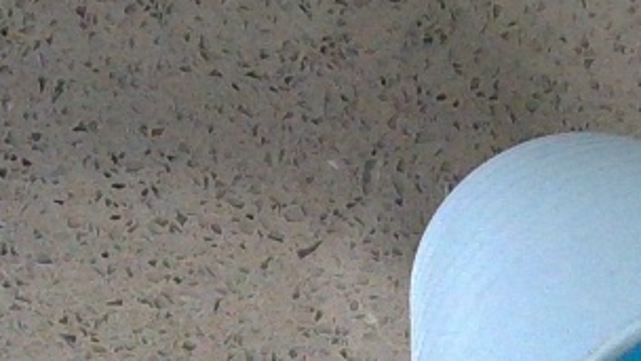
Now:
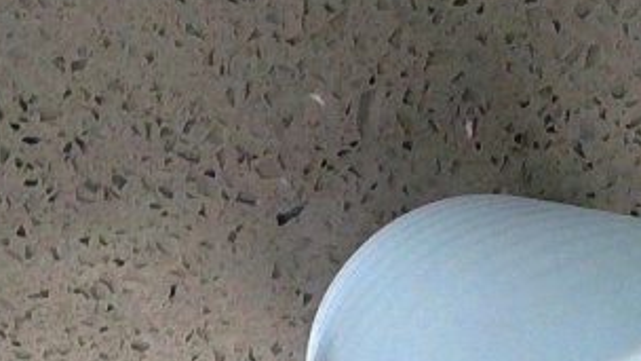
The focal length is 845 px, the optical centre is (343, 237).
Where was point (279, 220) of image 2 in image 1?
[300, 254]
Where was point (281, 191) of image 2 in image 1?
[302, 231]
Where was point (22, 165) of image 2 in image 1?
[109, 204]
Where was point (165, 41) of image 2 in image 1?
[222, 117]
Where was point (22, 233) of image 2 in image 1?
[105, 255]
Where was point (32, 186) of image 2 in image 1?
[116, 220]
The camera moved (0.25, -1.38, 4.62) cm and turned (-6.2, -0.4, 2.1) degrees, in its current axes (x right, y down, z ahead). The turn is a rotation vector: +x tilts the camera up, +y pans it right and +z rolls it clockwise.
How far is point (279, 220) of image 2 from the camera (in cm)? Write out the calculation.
Match in image 1: (300, 254)
Lens distortion: small
Without the rotation = (300, 254) rotated by (6.2, 0.4, -2.1) degrees = (305, 164)
Parallax in y = 164 − 220 = -56 px
Pixels from centre = 164 − 237 = -73 px
Depth = (focal length × move down − pixels from centre × move ahead) ÷ parallax = (845 × (-1.38) − (-73) × 4.62) ÷ (-56) = (-1166.1 − (-337.26)) ÷ (-56) = -828.84 ÷ (-56) = 14.8 cm
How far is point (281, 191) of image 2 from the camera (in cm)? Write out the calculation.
Match in image 1: (302, 231)
Lens distortion: small
Without the rotation = (302, 231) rotated by (6.2, 0.4, -2.1) degrees = (306, 141)
Parallax in y = 141 − 191 = -50 px
Pixels from centre = 141 − 237 = -96 px
Depth = (focal length × move down − pixels from centre × move ahead) ÷ parallax = (845 × (-1.38) − (-96) × 4.62) ÷ (-50) = (-1166.1 − (-443.52)) ÷ (-50) = -722.58 ÷ (-50) = 14.5 cm
